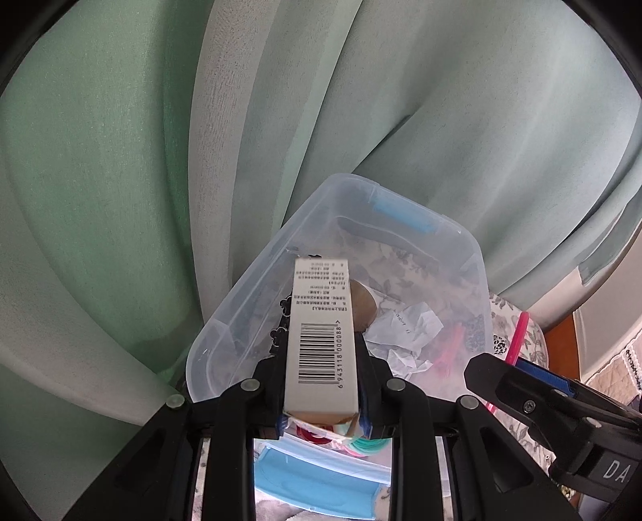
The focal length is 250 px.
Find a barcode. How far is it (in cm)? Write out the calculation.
Position in the image: (322, 340)
Edge pixels: (299, 353), (335, 353)
Size in pixels = 335 − 299 = 36 px
Real size ≈ 1.3 cm
Depth = focal length × real size ÷ size in pixels = 250 × 1.3 ÷ 36 = 9.0 cm
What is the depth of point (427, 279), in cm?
44.0
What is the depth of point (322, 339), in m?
0.085
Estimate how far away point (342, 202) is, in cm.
30.5
